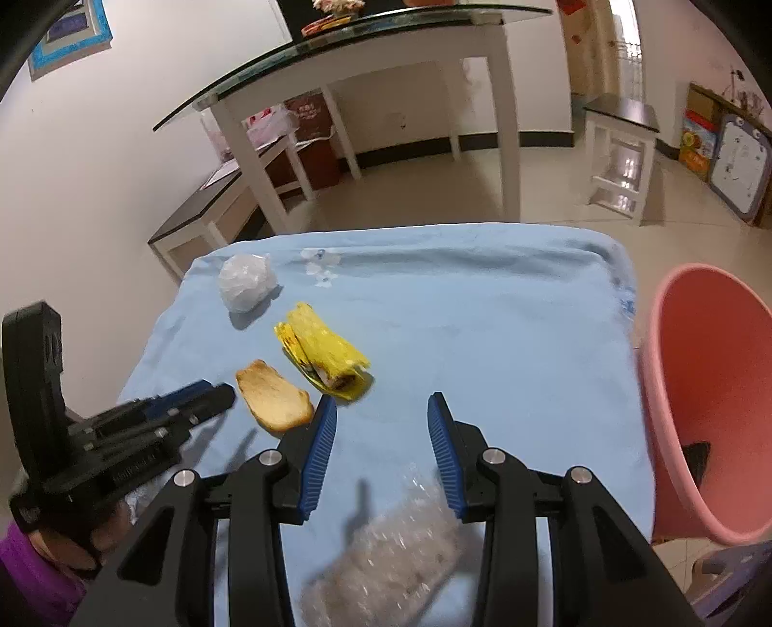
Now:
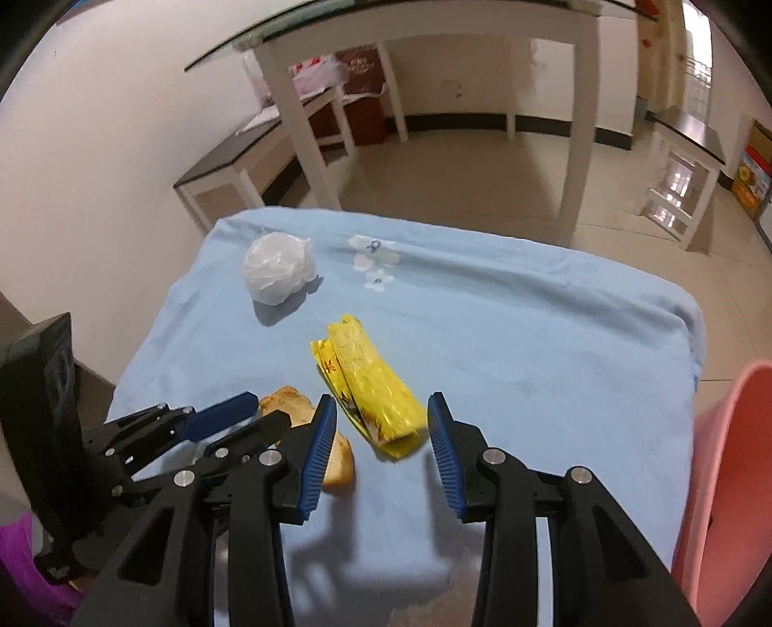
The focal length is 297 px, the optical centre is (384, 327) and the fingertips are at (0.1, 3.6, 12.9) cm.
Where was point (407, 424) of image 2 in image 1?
[348, 363]
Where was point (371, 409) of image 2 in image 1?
[320, 358]
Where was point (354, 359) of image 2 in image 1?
[306, 328]
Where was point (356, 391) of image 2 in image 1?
[309, 351]
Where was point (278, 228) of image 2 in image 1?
[243, 253]
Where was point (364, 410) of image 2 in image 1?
[316, 362]
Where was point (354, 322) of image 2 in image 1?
[305, 305]
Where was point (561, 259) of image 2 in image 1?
[472, 231]
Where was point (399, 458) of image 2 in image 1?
[351, 401]
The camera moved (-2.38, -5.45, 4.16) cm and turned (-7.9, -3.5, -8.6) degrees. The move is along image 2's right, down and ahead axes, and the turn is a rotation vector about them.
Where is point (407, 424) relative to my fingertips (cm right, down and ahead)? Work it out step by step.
In image 1: (348, 363)
Lens distortion: small
Without the rotation = (348, 363) rotated by (7.9, 3.5, 8.6) degrees = (365, 318)
Disparity in y = 318 - 424 = -106 px
Pixels from centre = 318 - 327 = -9 px
Depth = (focal length · move down - pixels from centre · move ahead) / disparity = (297 · (-5.45) - (-9) · 4.16) / (-106) = (-1618.65 - (-37.44)) / (-106) = -1581.21 / (-106) = 14.9 cm
Right of the camera ≈ 1.2 cm
Down from the camera ≈ 5.1 cm
Offset = (right, down, depth) - fingertips = (1.2, 5.1, 14.9) - (0.1, 3.6, 12.9) = (1.1, 1.5, 2.0) cm
If I closed now, would that point be between the fingertips? no
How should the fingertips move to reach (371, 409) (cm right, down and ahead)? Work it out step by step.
In image 1: (320, 358)
Lens distortion: small
Without the rotation = (320, 358) rotated by (7.9, 3.5, 8.6) degrees = (338, 309)
Disparity in y = 309 - 409 = -100 px
Pixels from centre = 309 - 327 = -18 px
Depth = (focal length · move down - pixels from centre · move ahead) / disparity = (297 · (-5.45) - (-18) · 4.16) / (-100) = (-1618.65 - (-74.88)) / (-100) = -1543.77 / (-100) = 15.4 cm
Right of the camera = (x - centre x) · depth / focal length = (371 - 384) · 15.4 / 297 = -0.7 cm
Down from the camera = (y - centre y) · depth / focal length = (409 - 327) · 15.4 / 297 = 4.3 cm
Offset = (right, down, depth) - fingertips = (-0.7, 4.3, 15.4) - (0.1, 3.6, 12.9) = (-0.8, 0.7, 2.5) cm
If I closed now, would that point be between the fingertips? no
